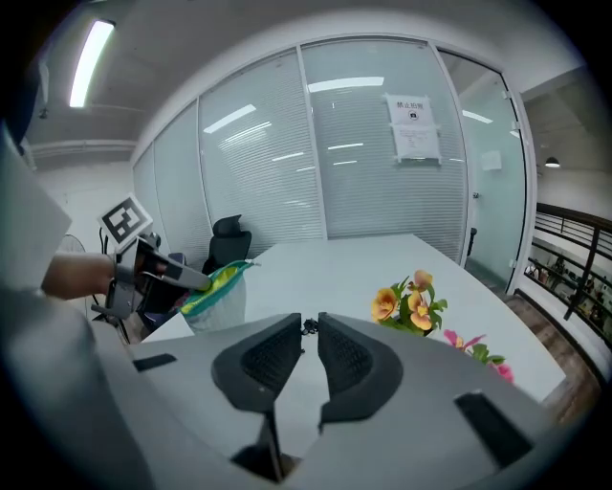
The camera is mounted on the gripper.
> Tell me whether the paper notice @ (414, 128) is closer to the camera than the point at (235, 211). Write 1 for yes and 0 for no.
1
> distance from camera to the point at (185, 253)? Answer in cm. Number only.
152
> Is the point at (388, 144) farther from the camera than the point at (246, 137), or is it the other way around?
point at (246, 137)
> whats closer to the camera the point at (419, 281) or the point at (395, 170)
point at (419, 281)
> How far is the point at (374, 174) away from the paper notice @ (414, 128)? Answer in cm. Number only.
44
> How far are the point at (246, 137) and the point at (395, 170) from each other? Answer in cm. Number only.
113
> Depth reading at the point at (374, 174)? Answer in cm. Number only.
85
